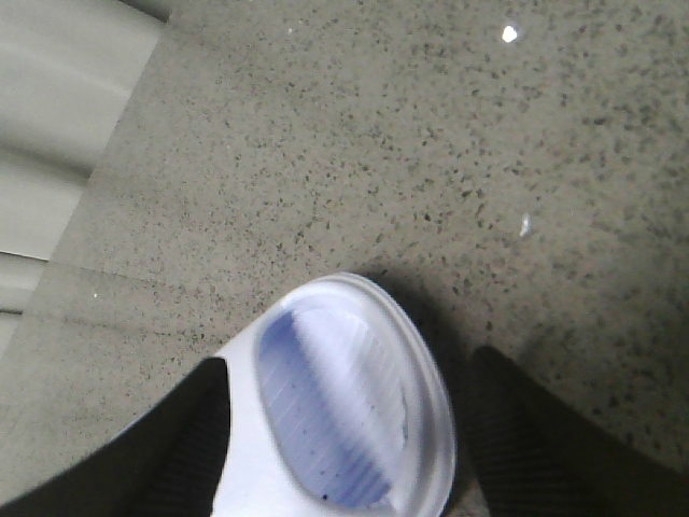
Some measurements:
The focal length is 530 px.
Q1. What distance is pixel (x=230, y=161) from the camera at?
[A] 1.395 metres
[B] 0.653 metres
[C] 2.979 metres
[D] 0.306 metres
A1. [D] 0.306 metres

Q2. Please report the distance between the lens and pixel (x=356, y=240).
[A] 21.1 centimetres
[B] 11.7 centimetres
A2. [A] 21.1 centimetres

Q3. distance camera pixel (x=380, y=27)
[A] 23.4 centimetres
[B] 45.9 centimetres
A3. [A] 23.4 centimetres

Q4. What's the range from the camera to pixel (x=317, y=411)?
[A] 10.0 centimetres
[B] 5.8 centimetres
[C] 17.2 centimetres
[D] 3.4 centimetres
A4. [C] 17.2 centimetres

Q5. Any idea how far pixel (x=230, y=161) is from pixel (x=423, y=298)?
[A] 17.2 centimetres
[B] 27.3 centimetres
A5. [A] 17.2 centimetres

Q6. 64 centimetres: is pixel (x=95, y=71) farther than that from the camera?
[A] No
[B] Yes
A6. [A] No

